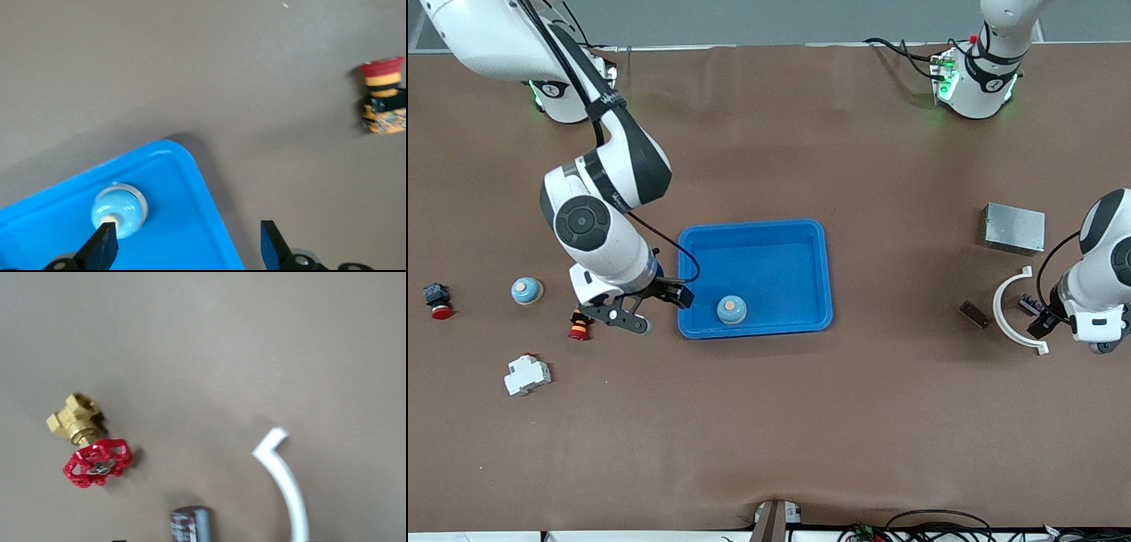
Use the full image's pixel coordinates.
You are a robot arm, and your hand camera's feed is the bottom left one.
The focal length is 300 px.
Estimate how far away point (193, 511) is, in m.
0.24
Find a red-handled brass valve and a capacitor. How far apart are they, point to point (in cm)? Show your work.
Red-handled brass valve: pixel (90, 454), depth ≈ 21.8 cm
Capacitor: pixel (191, 539), depth ≈ 22.9 cm
Gap in the image plane ≈ 9.8 cm
Depth gap = 22.9 - 21.8 = 1.1 cm
Total distance = √(gap in the image plane² + depth gap²) = √(9.8² + 1.1²) = 9.9 cm
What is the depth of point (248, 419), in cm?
24.0
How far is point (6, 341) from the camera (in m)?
0.27
